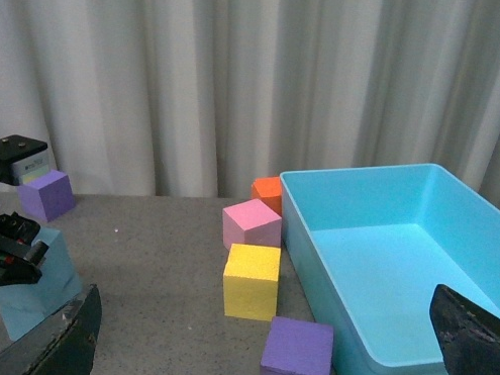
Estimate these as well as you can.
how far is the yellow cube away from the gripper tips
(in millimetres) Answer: about 336 mm
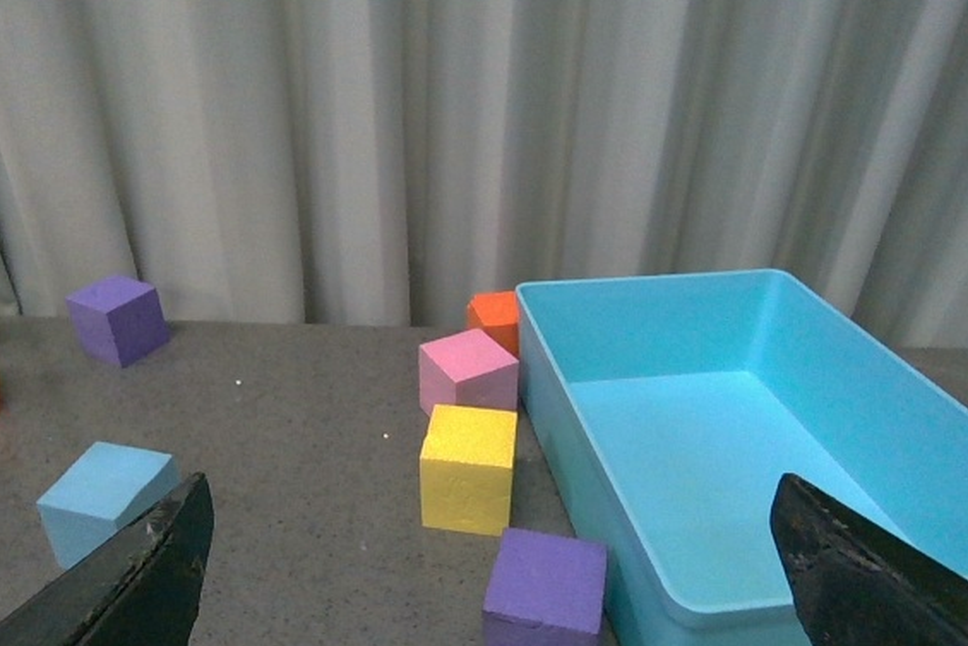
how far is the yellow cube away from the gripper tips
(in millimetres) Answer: about 340 mm
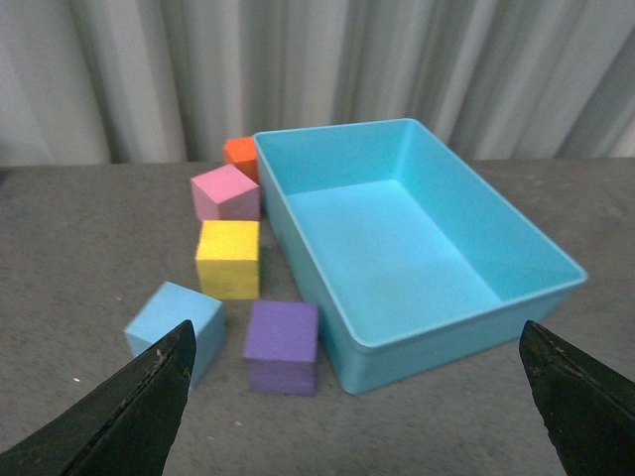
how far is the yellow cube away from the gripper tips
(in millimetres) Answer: about 292 mm
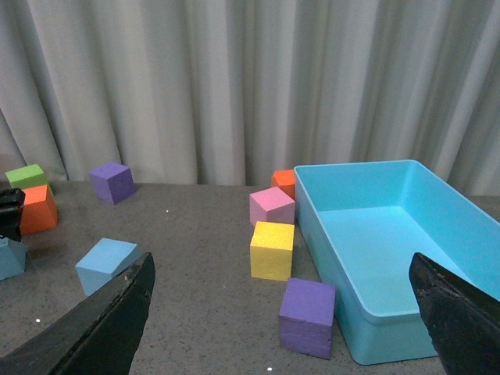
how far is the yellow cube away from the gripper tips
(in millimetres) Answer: about 331 mm
